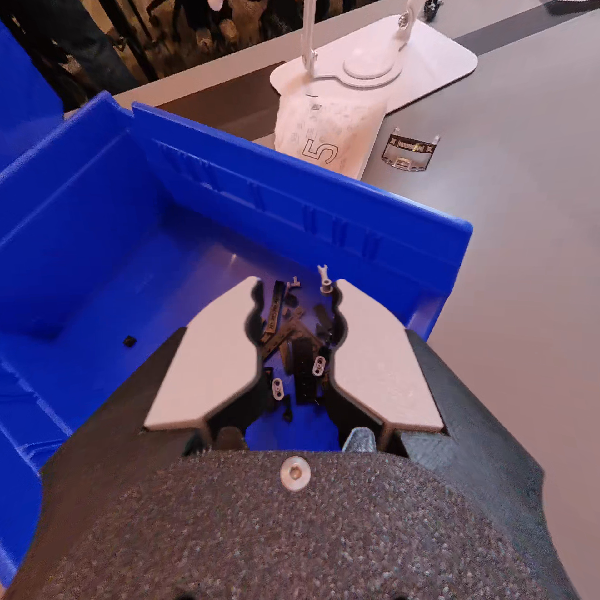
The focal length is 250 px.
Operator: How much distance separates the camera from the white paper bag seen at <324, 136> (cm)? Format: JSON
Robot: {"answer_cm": 28.3}
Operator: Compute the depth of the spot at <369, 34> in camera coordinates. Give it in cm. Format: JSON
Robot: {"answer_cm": 34.8}
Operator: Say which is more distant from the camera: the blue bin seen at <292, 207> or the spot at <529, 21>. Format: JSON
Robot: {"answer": "spot at <529, 21>"}
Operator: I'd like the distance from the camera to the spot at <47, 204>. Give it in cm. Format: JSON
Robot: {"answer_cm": 19.5}
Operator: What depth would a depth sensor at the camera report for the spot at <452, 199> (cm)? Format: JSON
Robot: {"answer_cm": 24.4}
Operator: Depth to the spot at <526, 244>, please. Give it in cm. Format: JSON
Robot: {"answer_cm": 21.8}
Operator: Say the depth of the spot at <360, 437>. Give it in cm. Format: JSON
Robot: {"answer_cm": 5.8}
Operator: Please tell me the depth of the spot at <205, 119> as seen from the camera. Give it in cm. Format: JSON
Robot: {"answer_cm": 33.3}
